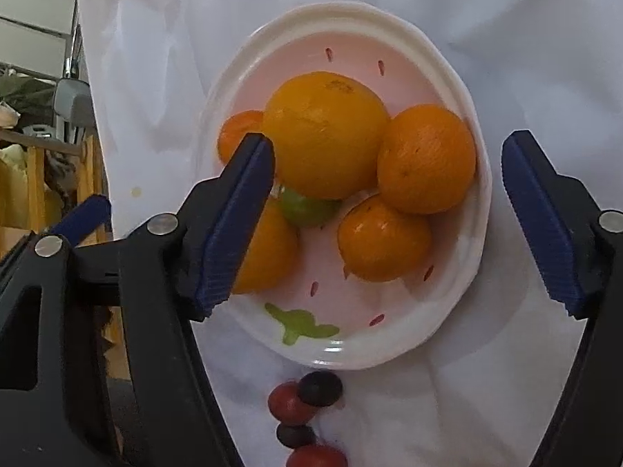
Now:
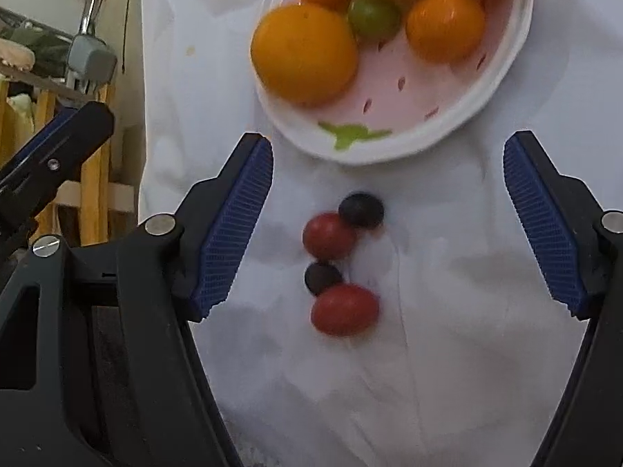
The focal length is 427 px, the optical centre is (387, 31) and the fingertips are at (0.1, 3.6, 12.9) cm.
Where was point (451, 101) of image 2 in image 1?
[398, 311]
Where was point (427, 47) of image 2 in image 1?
[364, 269]
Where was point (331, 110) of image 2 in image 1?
[276, 292]
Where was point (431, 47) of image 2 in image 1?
[369, 269]
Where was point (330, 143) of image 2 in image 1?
[278, 333]
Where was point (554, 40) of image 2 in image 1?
[513, 257]
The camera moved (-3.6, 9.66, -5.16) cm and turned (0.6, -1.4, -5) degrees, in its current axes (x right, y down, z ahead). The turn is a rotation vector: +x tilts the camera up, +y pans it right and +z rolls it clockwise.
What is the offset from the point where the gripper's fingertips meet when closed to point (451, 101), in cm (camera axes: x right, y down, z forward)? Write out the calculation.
Same point in image 1: (398, 311)
Lens distortion: too large to triangulate
Depth by eye ≈ 21.7 cm
Right of the camera = (x - centre x) · depth / focal length = (451 - 387) · 21.7 / 427 = 3.3 cm
Down from the camera = (y - centre y) · depth / focal length = (101 - 31) · 21.7 / 427 = 3.6 cm
Offset = (right, down, depth) - fingertips = (3.3, 3.6, 21.7) - (0.1, 3.6, 12.9) = (3.2, 0.0, 8.8) cm
Between the fingers? no
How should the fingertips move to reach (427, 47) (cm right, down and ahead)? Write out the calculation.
Same point in image 1: (364, 269)
Lens distortion: too large to triangulate
Depth by eye ≈ 21.8 cm
Right of the camera = (x - centre x) · depth / focal length = (427 - 387) · 21.8 / 427 = 2.0 cm
Down from the camera = (y - centre y) · depth / focal length = (47 - 31) · 21.8 / 427 = 0.8 cm
Offset = (right, down, depth) - fingertips = (2.0, 0.8, 21.8) - (0.1, 3.6, 12.9) = (1.9, -2.8, 8.9) cm
Between the fingers? no
